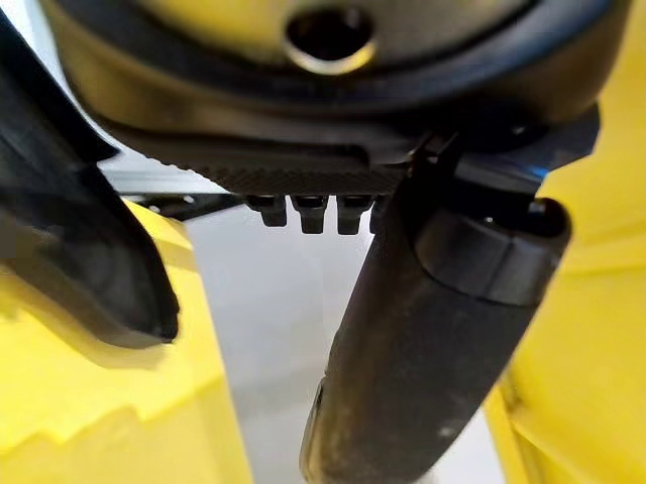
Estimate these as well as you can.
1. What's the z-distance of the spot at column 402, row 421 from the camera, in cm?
7.7 centimetres
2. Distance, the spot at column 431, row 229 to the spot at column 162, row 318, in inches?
13.5 inches
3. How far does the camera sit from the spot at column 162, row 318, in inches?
12.8 inches
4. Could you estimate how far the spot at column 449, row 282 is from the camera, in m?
0.060 metres
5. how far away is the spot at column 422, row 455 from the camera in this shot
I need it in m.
0.079 metres
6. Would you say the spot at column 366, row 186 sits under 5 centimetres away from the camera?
no
